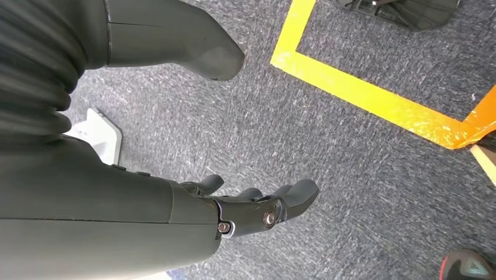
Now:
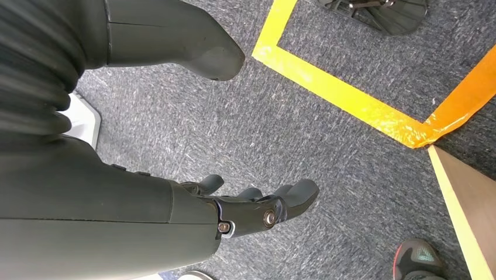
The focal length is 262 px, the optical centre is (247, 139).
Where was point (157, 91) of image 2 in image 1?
[176, 105]
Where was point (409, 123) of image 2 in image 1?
[446, 122]
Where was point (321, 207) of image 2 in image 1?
[352, 217]
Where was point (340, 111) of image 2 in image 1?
[367, 114]
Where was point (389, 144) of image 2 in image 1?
[425, 147]
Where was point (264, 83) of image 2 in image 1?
[284, 90]
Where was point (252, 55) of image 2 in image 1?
[271, 62]
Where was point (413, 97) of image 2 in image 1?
[449, 94]
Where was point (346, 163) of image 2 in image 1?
[377, 168]
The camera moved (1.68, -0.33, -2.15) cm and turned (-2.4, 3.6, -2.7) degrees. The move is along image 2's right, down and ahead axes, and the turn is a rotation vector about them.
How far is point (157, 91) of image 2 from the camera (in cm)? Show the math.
Match in image 1: (176, 105)
Lens distortion: small
Corrected for the turn = (176, 105) rotated by (2.4, -3.6, 2.7) degrees = (159, 89)
Shift in x = 159 - 157 = 2 px, too small to triangulate
Estimated depth ≈ 100.4 cm
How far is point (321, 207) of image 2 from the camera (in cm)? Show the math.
Match in image 1: (352, 217)
Lens distortion: small
Corrected for the turn = (352, 217) rotated by (2.4, -3.6, 2.7) degrees = (329, 208)
Shift in x = 329 - 321 = 8 px, too small to triangulate
Estimated depth ≈ 73.8 cm
